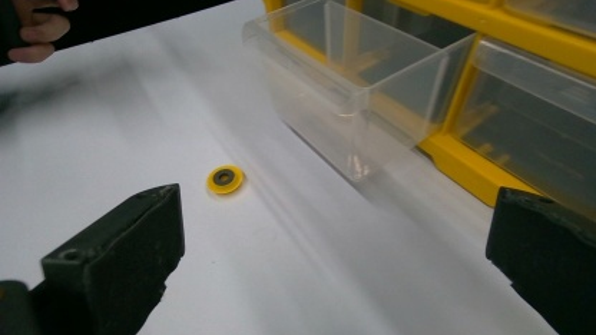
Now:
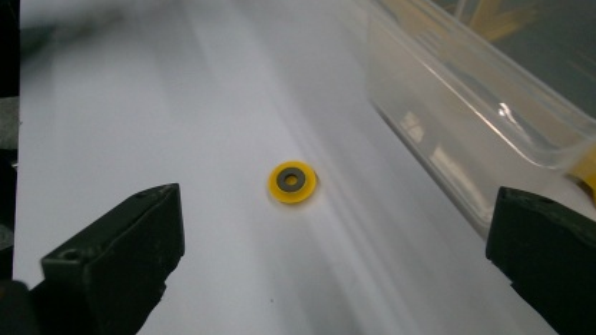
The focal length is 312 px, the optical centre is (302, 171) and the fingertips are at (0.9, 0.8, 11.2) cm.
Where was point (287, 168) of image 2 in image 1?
[220, 170]
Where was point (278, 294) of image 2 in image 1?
[218, 256]
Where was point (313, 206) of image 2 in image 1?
[242, 194]
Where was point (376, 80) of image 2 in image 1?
[283, 104]
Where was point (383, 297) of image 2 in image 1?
[296, 245]
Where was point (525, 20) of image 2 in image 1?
[382, 57]
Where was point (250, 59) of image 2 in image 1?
[187, 99]
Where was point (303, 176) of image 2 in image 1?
[232, 174]
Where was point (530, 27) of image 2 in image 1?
[385, 61]
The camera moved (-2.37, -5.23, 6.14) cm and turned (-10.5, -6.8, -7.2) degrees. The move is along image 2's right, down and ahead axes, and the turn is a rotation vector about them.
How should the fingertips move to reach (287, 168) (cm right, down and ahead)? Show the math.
In image 1: (220, 170)
Lens distortion: small
With the camera's turn undone = (220, 170) rotated by (10.5, 6.8, 7.2) degrees = (262, 105)
Disparity in y = 105 - 168 = -63 px
Pixels from centre = 105 - 171 = -66 px
Depth = (focal length · move down - pixels from centre · move ahead) / disparity = (312 · (-5.23) - (-66) · 6.14) / (-63) = (-1631.76 - (-405.24)) / (-63) = -1226.52 / (-63) = 19.5 cm
Right of the camera = (x - centre x) · depth / focal length = (287 - 302) · 19.5 / 312 = -0.9 cm
Down from the camera = (y - centre y) · depth / focal length = (168 - 171) · 19.5 / 312 = -0.2 cm
From the fingertips = (right, down, depth) - fingertips = (-0.9, -0.2, 19.5) - (0.9, 0.8, 11.2) = (-1.8, -1.0, 8.3) cm
If I closed now, would that point be between the fingertips? no
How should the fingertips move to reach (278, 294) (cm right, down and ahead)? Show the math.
In image 1: (218, 256)
Lens distortion: small
With the camera's turn undone = (218, 256) rotated by (10.5, 6.8, 7.2) degrees = (253, 187)
Disparity in y = 187 - 294 = -107 px
Pixels from centre = 187 - 171 = 16 px
Depth = (focal length · move down - pixels from centre · move ahead) / disparity = (312 · (-5.23) - 16 · 6.14) / (-107) = (-1631.76 - 98.24) / (-107) = -1730 / (-107) = 16.2 cm
Right of the camera = (x - centre x) · depth / focal length = (278 - 302) · 16.2 / 312 = -1.2 cm
Down from the camera = (y - centre y) · depth / focal length = (294 - 171) · 16.2 / 312 = 6.4 cm
From the fingertips = (right, down, depth) - fingertips = (-1.2, 6.4, 16.2) - (0.9, 0.8, 11.2) = (-2.1, 5.6, 5.0) cm
If I closed now, would that point be between the fingertips? no
